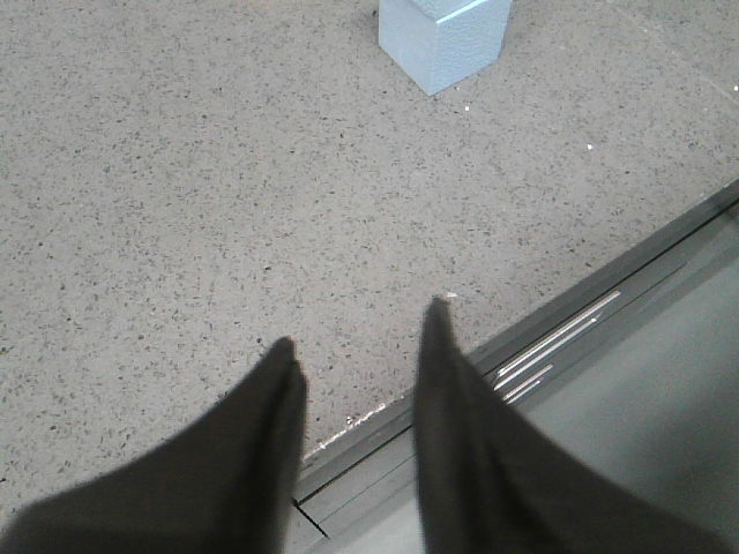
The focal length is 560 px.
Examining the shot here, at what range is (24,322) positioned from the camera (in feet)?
0.978

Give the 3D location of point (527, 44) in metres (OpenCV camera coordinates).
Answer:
(0.110, -0.146, 0.401)

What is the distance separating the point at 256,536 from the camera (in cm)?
7.6

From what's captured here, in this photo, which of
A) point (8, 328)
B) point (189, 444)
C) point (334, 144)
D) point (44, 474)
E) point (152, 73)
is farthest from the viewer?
point (152, 73)

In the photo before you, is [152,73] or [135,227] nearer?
[135,227]

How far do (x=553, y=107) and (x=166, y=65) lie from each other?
262 mm

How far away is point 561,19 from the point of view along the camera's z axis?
1.359 ft

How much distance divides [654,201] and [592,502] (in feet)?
1.015

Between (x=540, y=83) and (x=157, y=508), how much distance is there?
0.376 meters

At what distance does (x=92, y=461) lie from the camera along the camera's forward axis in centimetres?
26.5

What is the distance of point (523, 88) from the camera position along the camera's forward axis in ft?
1.246

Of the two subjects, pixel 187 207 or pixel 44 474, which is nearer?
pixel 44 474

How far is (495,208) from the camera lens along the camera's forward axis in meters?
0.334

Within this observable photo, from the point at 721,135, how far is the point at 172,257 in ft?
1.127

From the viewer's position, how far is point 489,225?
1.076 feet

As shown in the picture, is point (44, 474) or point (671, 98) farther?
point (671, 98)

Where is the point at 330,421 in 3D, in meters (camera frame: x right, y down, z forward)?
(-0.019, 0.082, 0.274)

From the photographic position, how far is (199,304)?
303 mm

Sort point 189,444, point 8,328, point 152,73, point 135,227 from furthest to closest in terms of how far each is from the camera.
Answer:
point 152,73, point 135,227, point 8,328, point 189,444

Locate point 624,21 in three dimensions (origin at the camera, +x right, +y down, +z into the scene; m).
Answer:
(0.183, -0.166, 0.413)

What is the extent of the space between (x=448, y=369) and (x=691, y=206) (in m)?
0.292

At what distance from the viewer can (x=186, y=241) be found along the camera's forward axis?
322 mm

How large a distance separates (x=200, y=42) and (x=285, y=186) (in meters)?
0.141
